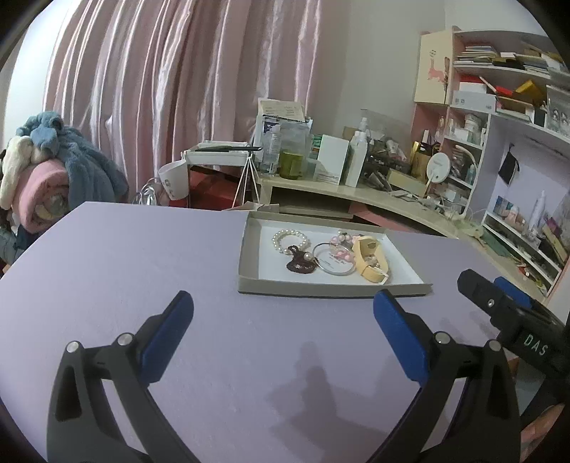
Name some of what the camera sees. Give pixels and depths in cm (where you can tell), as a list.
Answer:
- yellow strap (371, 260)
- shallow grey cardboard tray (335, 287): 26.0 cm
- cluttered beige desk (357, 191): 84.1 cm
- silver bangle (335, 264)
- pearl bracelet (290, 239)

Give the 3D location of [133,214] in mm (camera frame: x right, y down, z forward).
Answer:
(-314, -37, 376)

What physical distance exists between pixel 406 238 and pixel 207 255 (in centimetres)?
45.4

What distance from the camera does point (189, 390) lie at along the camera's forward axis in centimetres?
13.9

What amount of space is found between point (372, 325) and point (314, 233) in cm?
22.3

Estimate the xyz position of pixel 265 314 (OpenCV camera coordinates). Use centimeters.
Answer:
(-2.1, 9.2, 23.6)

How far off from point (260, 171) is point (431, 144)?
3.457ft

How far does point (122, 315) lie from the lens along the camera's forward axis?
184 millimetres

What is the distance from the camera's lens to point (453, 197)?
87.0 cm

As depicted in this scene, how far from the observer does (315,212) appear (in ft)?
2.680

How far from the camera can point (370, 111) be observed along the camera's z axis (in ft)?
3.308

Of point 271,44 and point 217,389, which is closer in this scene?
point 217,389

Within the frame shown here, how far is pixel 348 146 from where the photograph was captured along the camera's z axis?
796 mm

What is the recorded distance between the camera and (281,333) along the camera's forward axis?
0.707 feet

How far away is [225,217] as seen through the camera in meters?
0.426

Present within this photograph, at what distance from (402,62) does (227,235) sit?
1417 millimetres

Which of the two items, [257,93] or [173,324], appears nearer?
[173,324]

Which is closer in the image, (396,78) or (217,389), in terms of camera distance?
(217,389)
